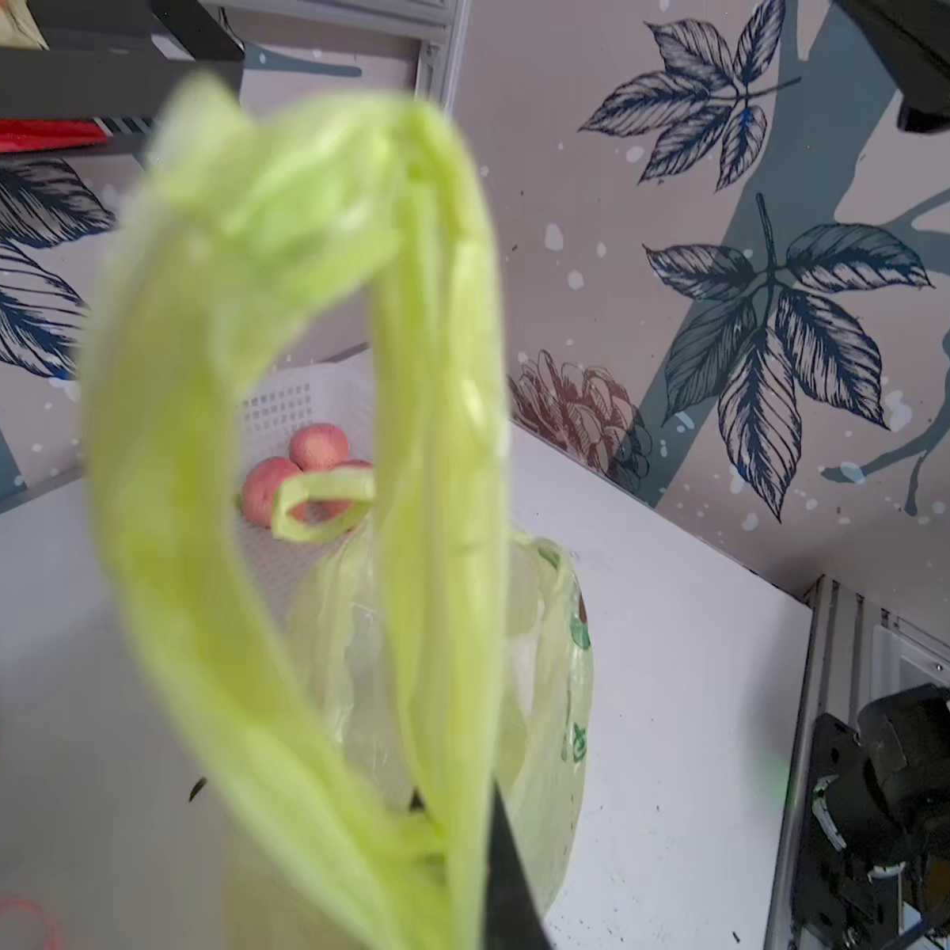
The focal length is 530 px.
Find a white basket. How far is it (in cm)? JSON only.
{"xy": [314, 393], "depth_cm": 61.0}
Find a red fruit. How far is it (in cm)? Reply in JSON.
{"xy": [319, 446], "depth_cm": 57.2}
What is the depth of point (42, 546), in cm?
49.2
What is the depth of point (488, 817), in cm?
7.5
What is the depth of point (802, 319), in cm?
60.6
